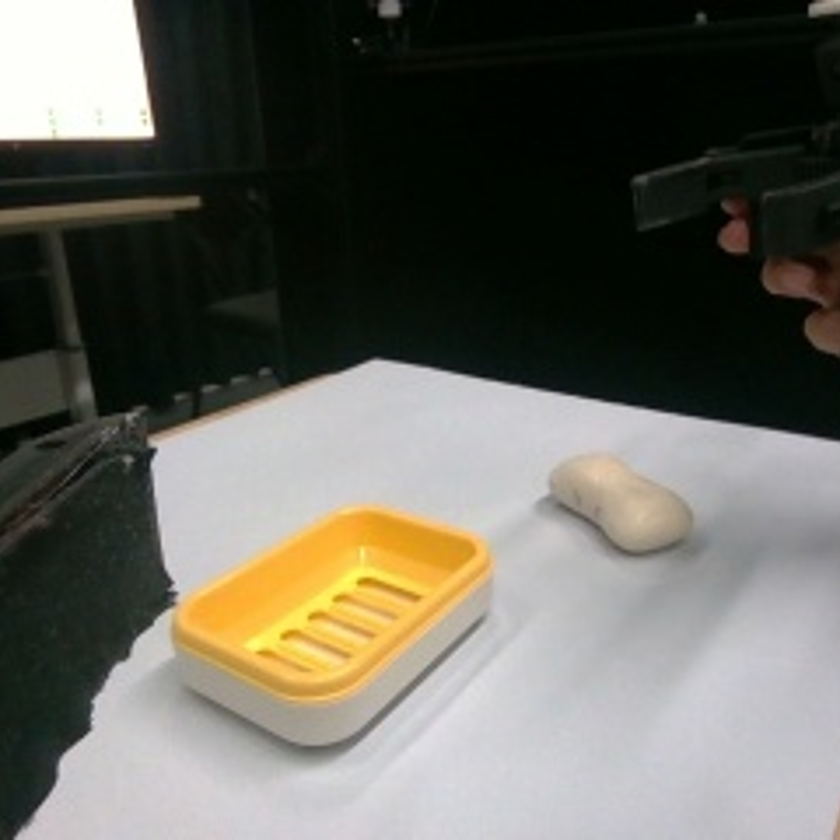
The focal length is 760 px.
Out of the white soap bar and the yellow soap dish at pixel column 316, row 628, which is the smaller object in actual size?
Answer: white soap bar
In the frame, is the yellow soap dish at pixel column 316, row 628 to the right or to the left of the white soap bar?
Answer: left
